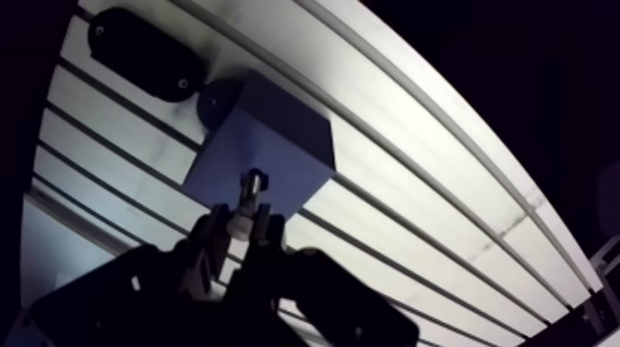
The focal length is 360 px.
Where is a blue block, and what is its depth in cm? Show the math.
Position in the image: (272, 137)
Edge pixels: (217, 130), (314, 193)
Size in the image = √((314 - 217)² + (193 - 130)²) = 116 px
Physical size ≈ 7.3 cm
Distance = focal length · physical size / size in the image = 360 · 7.3 / 116 = 22.7 cm
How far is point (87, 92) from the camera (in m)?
0.257
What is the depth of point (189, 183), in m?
0.225
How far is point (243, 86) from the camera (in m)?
0.224
